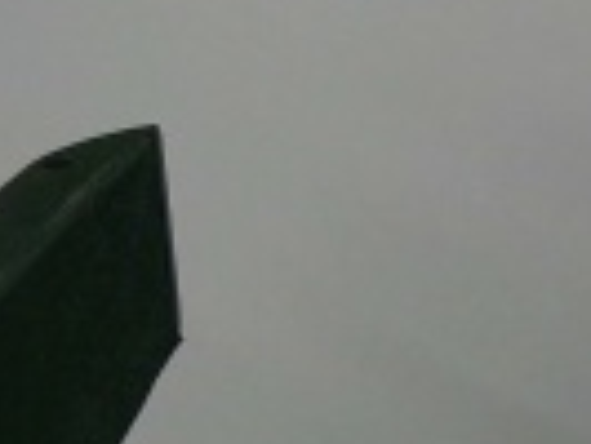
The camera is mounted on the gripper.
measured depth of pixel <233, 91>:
21.8 centimetres
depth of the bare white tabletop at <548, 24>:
21.8 centimetres
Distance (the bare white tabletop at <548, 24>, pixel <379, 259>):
7.6 centimetres
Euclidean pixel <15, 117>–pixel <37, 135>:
0.8 centimetres
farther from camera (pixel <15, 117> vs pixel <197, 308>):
pixel <15, 117>
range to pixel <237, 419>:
17.0 centimetres
